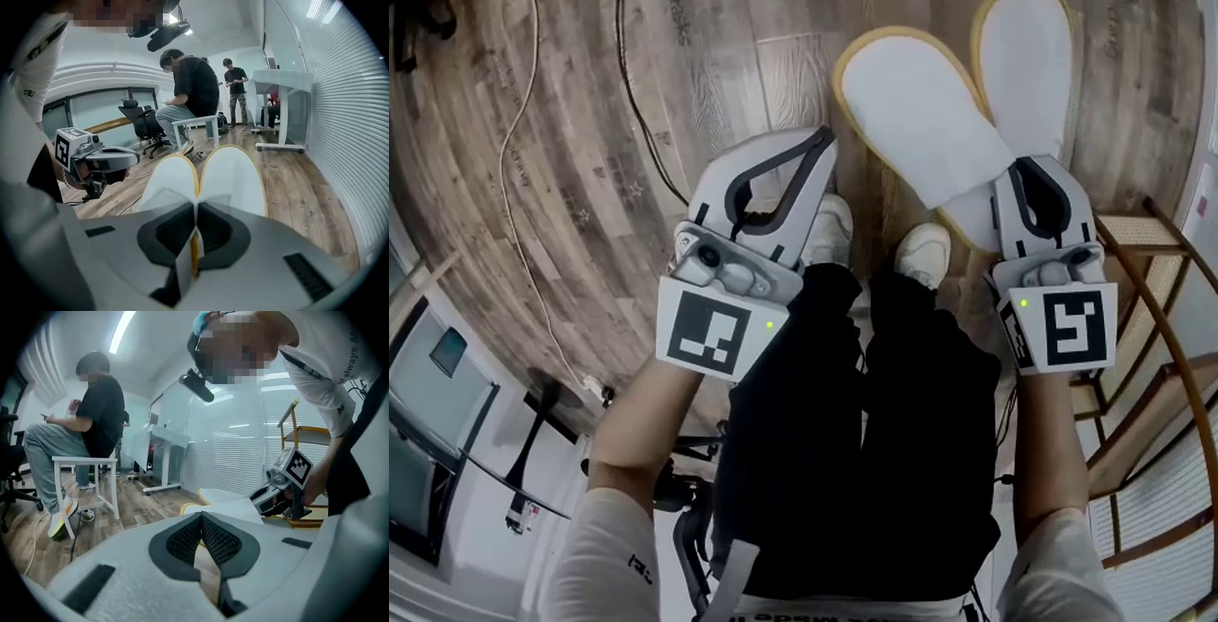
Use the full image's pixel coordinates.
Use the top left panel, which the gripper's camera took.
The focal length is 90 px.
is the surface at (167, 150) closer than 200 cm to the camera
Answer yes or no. yes
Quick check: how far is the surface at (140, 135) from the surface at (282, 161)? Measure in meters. 1.736 m
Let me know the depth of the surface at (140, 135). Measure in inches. 48.3 in
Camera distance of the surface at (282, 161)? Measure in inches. 25.2 in
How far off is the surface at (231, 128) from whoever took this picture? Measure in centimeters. 226.0 cm
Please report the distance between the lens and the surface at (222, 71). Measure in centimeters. 213.1 cm
